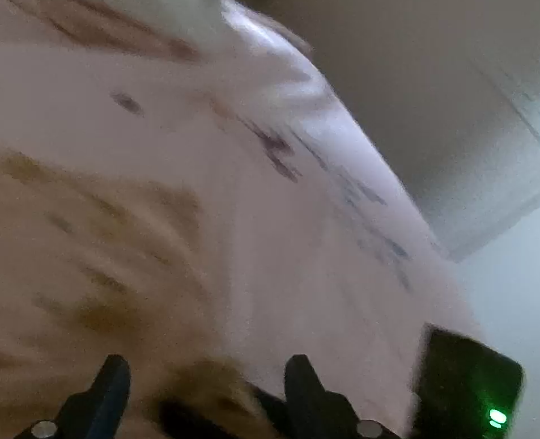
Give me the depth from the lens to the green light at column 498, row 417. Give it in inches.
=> Roughly 3.8 in
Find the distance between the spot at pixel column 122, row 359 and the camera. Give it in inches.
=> Roughly 3.8 in
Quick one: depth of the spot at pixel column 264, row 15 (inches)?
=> Roughly 51.3 in
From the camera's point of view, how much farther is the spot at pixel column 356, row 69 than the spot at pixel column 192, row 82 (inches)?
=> Roughly 28.5 in
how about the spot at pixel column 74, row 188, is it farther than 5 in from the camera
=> Yes
